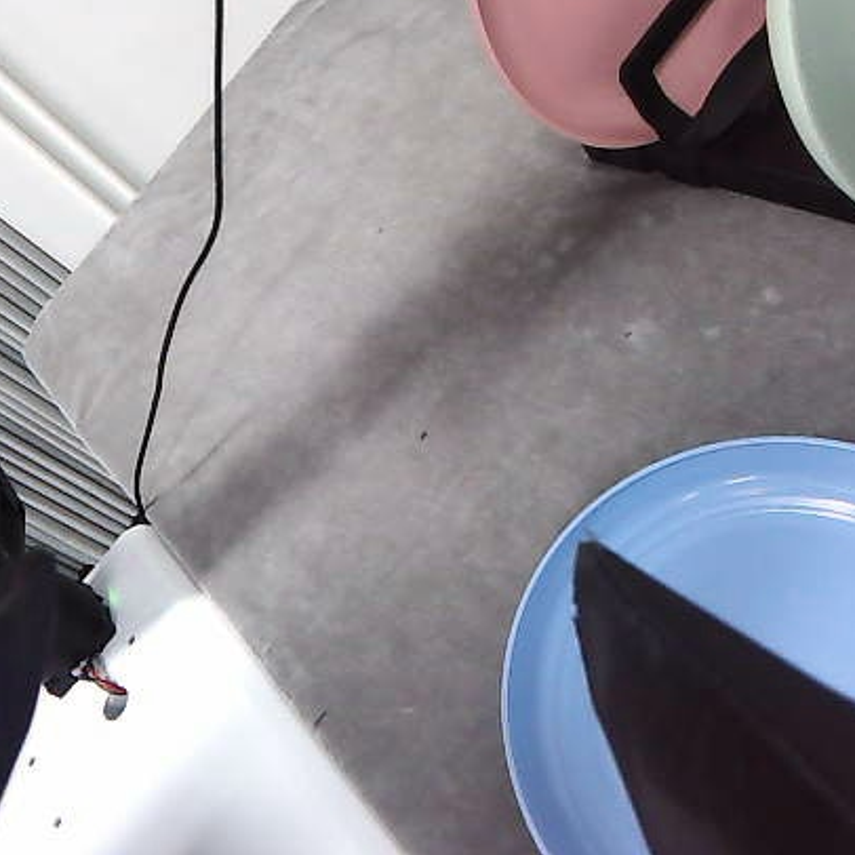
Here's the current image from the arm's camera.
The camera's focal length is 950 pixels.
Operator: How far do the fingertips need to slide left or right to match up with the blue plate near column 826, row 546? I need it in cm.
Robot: 19.7 right
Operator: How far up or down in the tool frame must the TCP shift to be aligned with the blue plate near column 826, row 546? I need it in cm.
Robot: 13.1 down
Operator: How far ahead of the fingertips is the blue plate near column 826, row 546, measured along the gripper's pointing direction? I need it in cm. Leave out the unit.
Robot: 21.0
